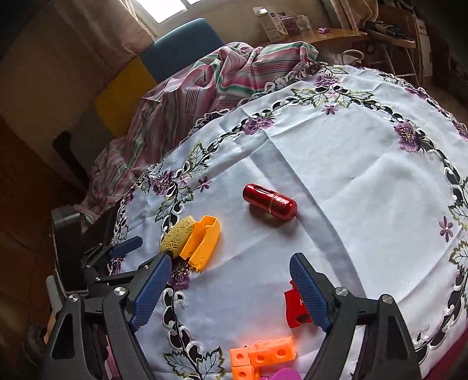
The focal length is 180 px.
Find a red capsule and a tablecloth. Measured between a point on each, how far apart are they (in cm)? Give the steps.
Red capsule: at (270, 203), depth ≈ 19.7 cm
Tablecloth: at (351, 164), depth ≈ 18.8 cm
Gap in the image plane ≈ 12.2 cm
Depth gap = 19.7 - 18.8 = 0.9 cm
Distance = √(gap in the image plane² + depth gap²) = √(12.2² + 0.9²) = 12.2 cm
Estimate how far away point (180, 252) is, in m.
0.236
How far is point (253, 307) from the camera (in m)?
0.164
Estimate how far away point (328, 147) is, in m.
0.218
